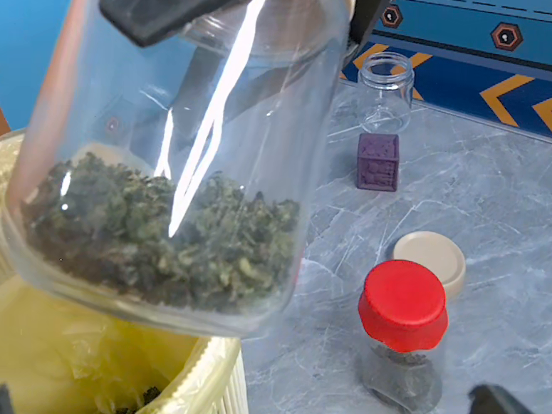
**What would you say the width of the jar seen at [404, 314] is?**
2.4in

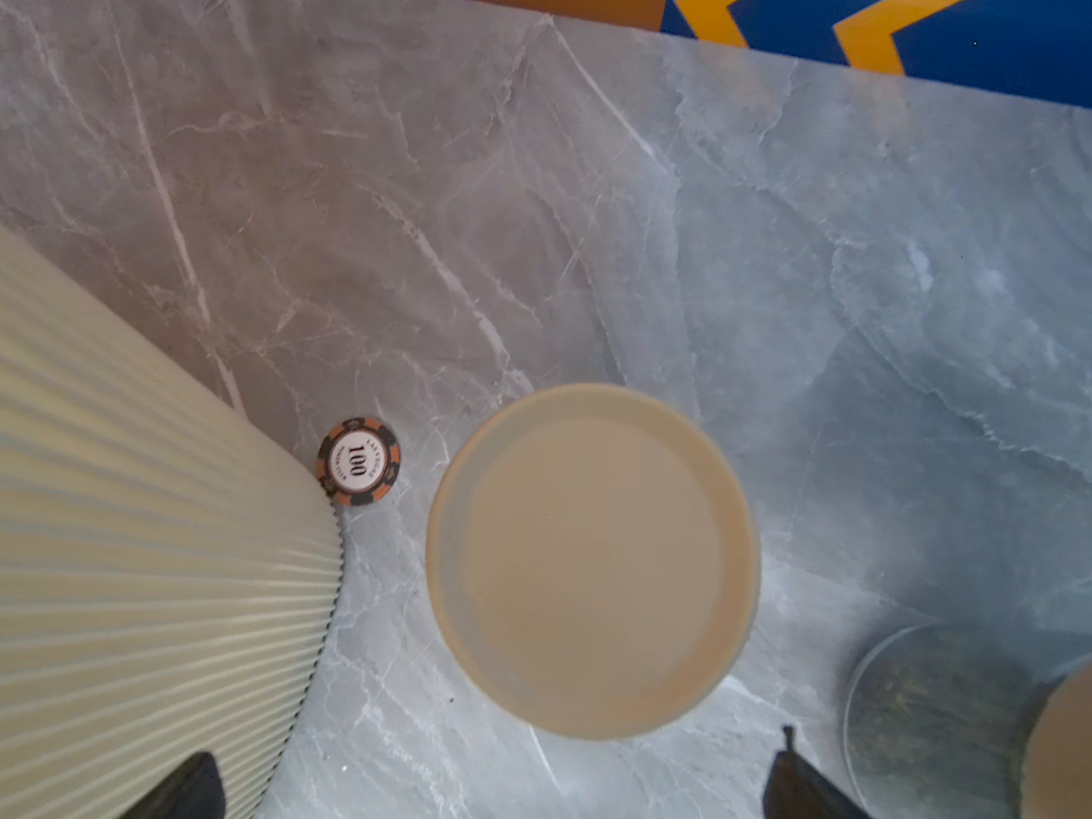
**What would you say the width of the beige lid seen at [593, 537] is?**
3.1in

